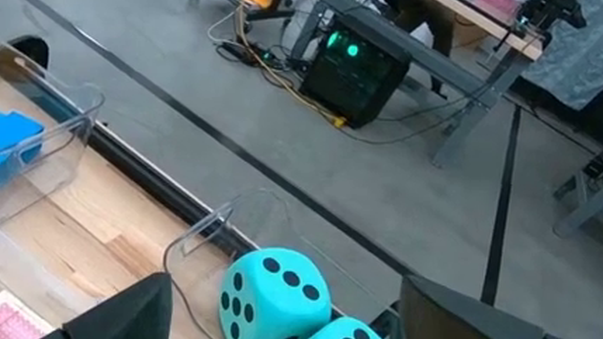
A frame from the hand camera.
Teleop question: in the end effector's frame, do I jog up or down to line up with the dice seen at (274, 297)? Down
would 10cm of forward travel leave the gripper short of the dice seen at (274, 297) Yes
